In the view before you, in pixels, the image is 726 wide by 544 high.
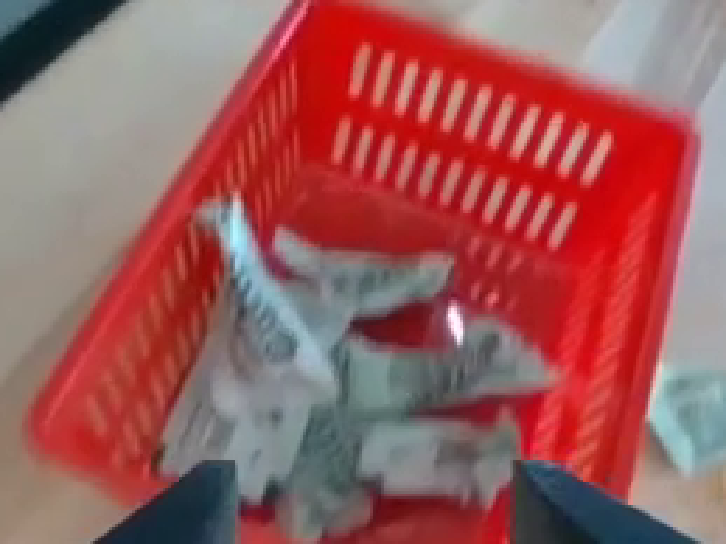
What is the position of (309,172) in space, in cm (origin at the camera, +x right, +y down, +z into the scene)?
(-1.7, -3.0, 28.3)

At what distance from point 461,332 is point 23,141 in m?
0.145

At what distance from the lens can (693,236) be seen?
302 mm

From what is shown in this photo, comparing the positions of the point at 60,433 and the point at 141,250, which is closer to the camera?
the point at 60,433

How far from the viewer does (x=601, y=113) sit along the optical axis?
24.9 centimetres

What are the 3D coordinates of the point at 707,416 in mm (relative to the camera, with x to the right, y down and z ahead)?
(94, 40, 253)

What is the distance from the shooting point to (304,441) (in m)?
0.223

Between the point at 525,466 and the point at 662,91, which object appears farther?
the point at 662,91

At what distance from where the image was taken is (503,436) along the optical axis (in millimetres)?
230

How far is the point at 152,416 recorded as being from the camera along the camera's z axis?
219 millimetres

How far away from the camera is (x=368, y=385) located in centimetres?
22.8

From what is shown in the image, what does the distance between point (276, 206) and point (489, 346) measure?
0.075 m

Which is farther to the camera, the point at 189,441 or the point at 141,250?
the point at 189,441

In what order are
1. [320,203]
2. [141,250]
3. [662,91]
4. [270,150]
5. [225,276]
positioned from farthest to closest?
1. [662,91]
2. [320,203]
3. [270,150]
4. [225,276]
5. [141,250]

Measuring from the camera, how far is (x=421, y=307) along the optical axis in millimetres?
261

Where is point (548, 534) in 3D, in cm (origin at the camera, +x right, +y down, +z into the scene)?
(1.9, 2.7, 9.4)

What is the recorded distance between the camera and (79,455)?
0.560 feet

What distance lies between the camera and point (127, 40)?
311 mm

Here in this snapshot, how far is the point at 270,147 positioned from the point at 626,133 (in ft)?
0.310

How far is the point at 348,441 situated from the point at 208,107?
131 millimetres

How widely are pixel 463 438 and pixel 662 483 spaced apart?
62 millimetres

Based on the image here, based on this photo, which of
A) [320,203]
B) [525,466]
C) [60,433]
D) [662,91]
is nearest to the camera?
[525,466]

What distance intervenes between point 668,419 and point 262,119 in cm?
13.6
